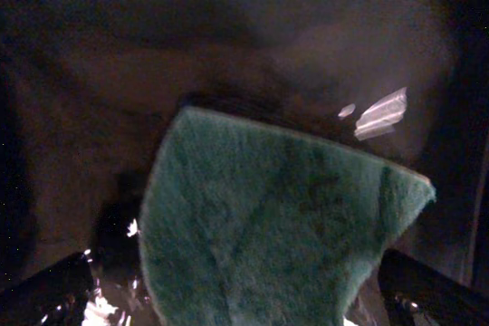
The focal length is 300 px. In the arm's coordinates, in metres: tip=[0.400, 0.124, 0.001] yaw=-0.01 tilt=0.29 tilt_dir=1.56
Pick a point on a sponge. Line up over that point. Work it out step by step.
Sponge: pixel (277, 209)
Where the gripper would land: (234, 267)
Offset right in the image ~ 0.013 m
Offset up in the image ~ 0.022 m
Image right, in the arm's axes = (cos(yaw), sin(yaw)) = (cos(-0.01), sin(-0.01)) = (1.000, -0.010)
Image up, in the arm's axes = (-sin(yaw), cos(yaw)) = (0.010, 1.000)
Move = offset right * image right + offset up * image up = 0.013 * (1.000, -0.010) + 0.022 * (0.010, 1.000) = (0.013, 0.022) m
Goal = tip + move = (0.400, 0.124) + (0.013, 0.022) = (0.413, 0.146) m
Distance to move = sqrt(0.013**2 + 0.022**2) = 0.026 m
Lined up before the move (within 0.02 m)? 0.026 >= 0.02, so no
